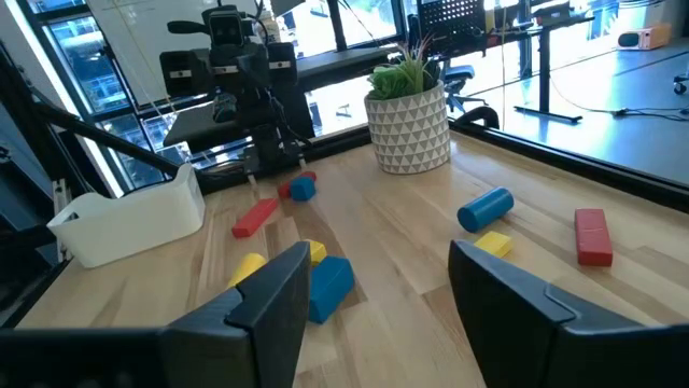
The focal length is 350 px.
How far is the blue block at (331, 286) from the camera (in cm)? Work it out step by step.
Real size ~ 5.6 cm
Edge pixels: (330, 315), (334, 257)
Size in pixels = sqrt((334 - 330)**2 + (315 - 257)**2) = 58 px
Depth = focal length * real size / size in pixels = 350 * 5.6 / 58 = 33.8 cm
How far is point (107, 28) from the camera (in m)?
2.130
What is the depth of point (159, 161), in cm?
65.9
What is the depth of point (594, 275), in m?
0.303
